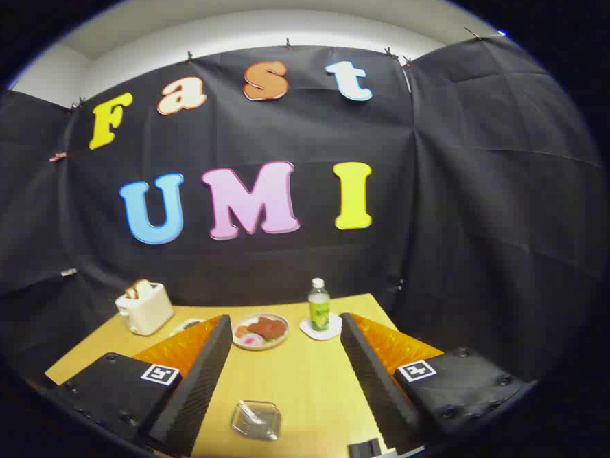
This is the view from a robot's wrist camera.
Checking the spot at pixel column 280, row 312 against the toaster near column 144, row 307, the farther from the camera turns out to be the spot at pixel column 280, row 312.
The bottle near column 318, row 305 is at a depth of 61 cm.
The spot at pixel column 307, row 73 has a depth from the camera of 79 cm.
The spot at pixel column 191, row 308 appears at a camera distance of 89 cm.
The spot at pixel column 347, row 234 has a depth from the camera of 94 cm.
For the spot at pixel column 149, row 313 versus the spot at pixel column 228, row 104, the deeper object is the spot at pixel column 228, row 104.
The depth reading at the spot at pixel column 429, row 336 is 86 cm.
